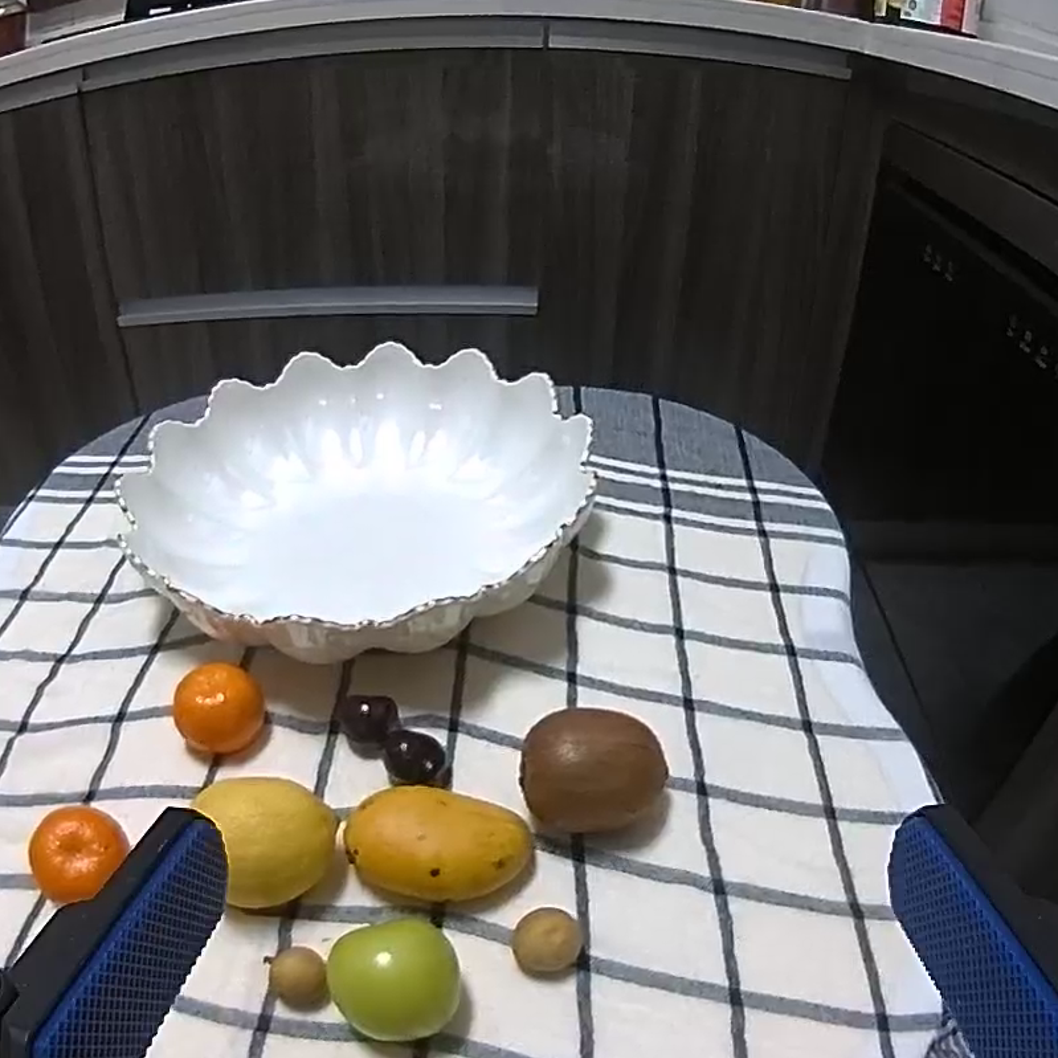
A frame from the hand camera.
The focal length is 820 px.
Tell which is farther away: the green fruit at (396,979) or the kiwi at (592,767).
The kiwi

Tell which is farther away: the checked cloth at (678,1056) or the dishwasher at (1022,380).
The dishwasher

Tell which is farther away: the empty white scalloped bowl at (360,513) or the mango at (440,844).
The empty white scalloped bowl

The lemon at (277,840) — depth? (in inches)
11.4 inches

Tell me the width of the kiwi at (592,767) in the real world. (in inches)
2.5 inches

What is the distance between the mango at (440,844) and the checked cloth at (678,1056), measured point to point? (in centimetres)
12.6 centimetres

